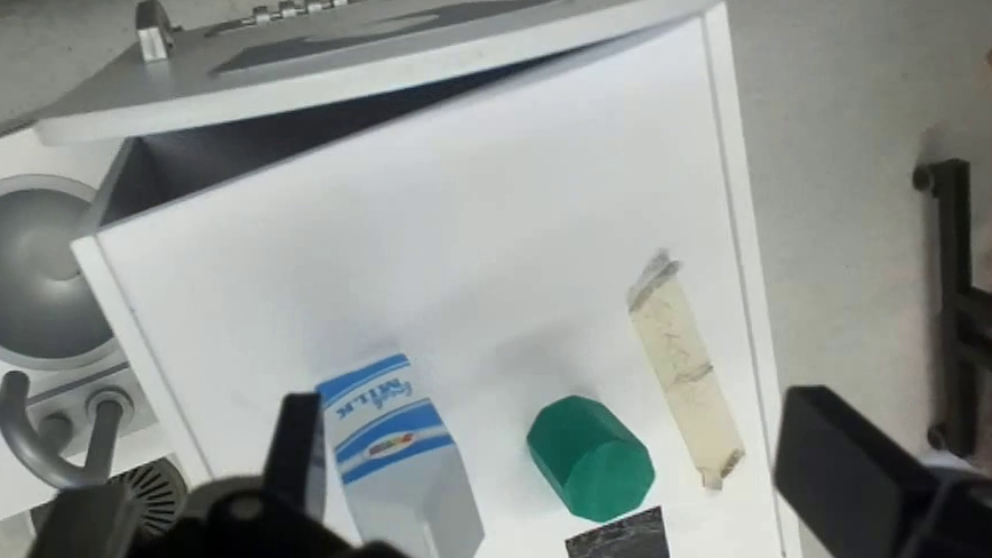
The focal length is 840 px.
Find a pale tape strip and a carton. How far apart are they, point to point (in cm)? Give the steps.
Pale tape strip: pixel (688, 374), depth ~ 37.9 cm
Carton: pixel (405, 468), depth ~ 26.9 cm
Offset across the image ~ 13.0 cm
Depth offset = 37.9 - 26.9 = 11.0 cm
Distance = sqrt(offset across the image**2 + depth offset**2) = sqrt(13.0**2 + 11.0**2) = 17.0 cm
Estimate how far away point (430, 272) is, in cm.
33.5
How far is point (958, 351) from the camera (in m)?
1.458
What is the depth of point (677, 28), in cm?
31.5
